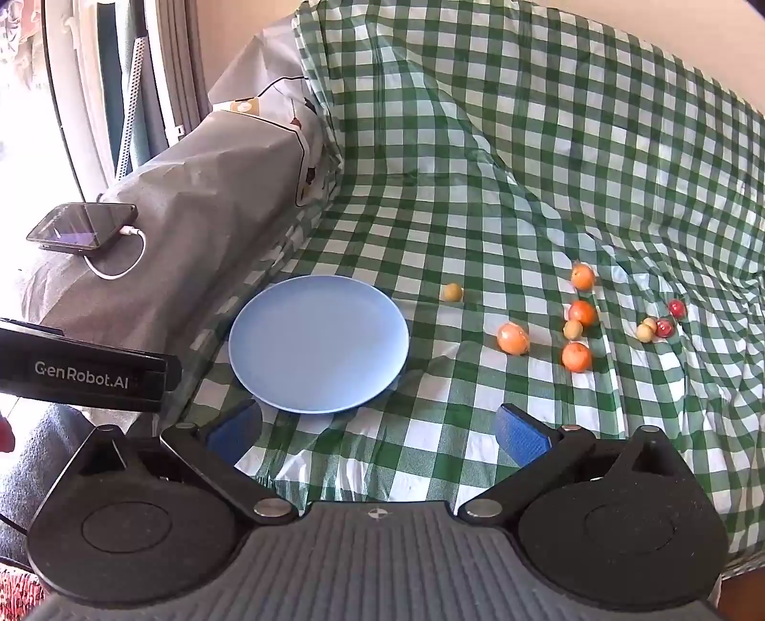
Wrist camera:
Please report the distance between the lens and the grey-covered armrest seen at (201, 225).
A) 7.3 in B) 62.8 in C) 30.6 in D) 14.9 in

D)

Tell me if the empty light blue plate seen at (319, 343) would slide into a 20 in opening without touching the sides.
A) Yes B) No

A)

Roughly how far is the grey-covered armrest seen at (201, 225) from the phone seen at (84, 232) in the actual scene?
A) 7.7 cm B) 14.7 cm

B)

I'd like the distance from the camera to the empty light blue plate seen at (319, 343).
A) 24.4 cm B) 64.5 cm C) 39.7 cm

C)

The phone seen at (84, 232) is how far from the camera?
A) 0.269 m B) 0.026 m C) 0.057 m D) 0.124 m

A)

